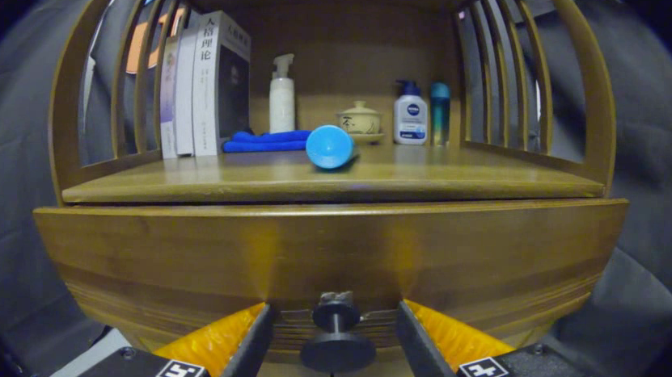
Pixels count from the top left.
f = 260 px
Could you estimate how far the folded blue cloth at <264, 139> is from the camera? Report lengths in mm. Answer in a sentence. The depth is 350 millimeters.
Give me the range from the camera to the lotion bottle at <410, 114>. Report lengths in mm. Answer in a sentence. It's roughly 437 millimeters from the lens.
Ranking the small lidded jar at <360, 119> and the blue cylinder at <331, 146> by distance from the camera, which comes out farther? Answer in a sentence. The small lidded jar is more distant.
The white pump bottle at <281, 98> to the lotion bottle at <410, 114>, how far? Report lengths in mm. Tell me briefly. Roughly 228 millimeters in a straight line.
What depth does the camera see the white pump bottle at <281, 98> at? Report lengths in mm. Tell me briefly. About 423 millimeters from the camera.
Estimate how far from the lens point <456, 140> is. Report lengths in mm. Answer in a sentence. Its depth is about 486 millimeters.
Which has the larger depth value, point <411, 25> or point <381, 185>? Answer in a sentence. Point <411, 25> is more distant.
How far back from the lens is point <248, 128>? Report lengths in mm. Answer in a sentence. That's 467 millimeters.
